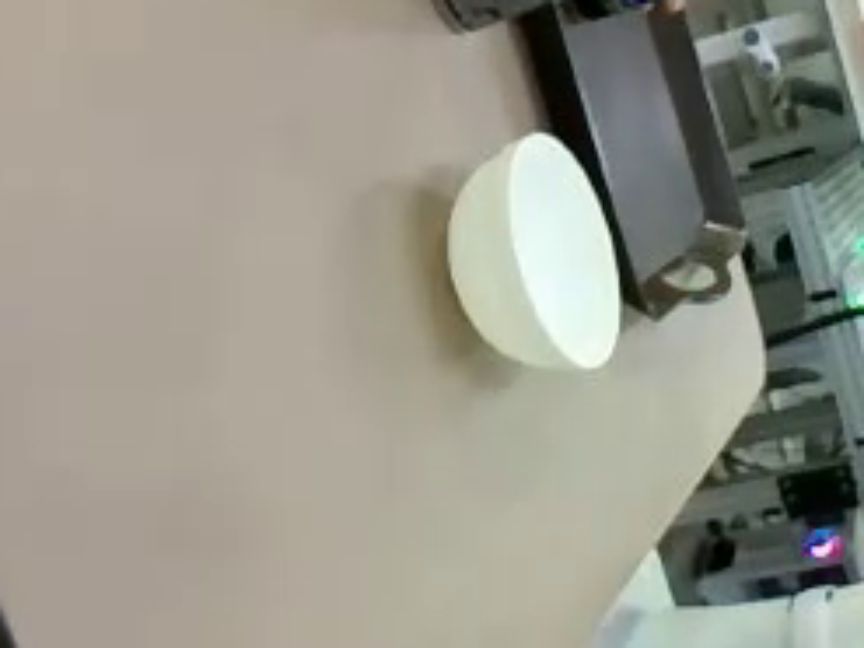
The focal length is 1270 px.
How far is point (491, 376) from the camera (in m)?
0.64
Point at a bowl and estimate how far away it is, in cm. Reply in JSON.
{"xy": [526, 236], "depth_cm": 57.6}
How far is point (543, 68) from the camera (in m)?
0.77
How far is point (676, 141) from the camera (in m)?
0.94
